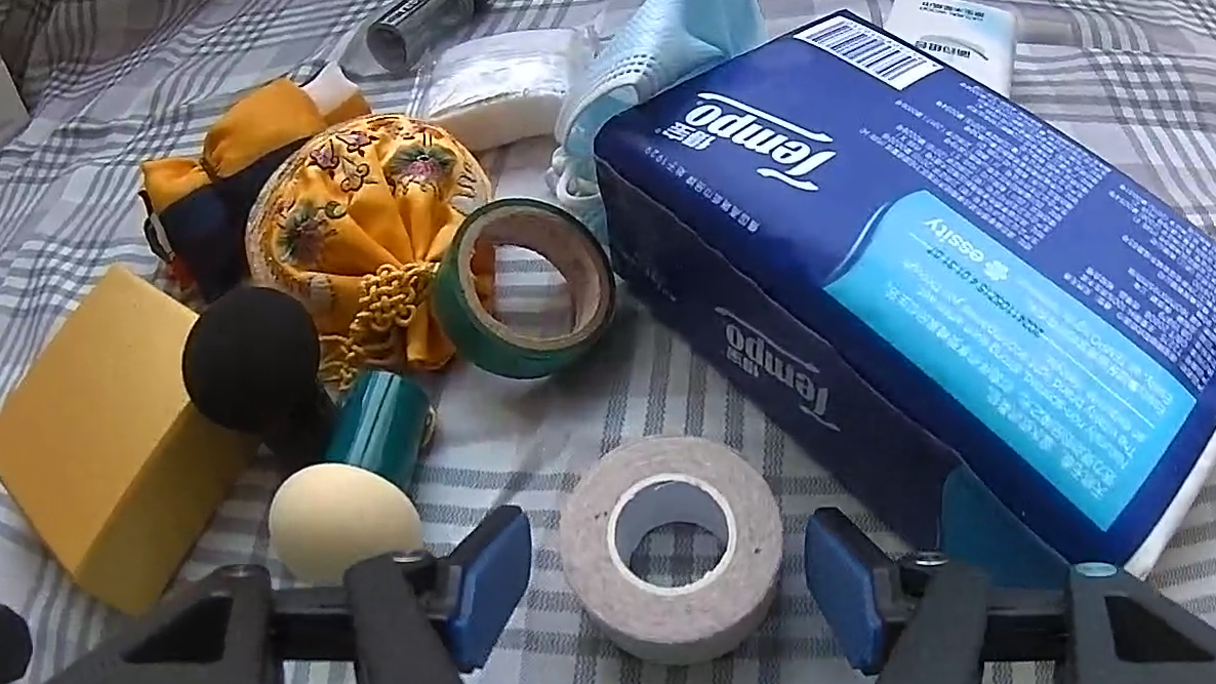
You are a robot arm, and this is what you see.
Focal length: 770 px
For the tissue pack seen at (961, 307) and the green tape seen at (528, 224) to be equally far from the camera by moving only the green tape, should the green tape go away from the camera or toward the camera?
toward the camera

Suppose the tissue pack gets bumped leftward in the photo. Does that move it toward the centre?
yes

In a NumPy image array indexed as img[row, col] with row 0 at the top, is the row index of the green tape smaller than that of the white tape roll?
yes

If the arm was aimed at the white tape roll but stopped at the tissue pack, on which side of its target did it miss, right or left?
right

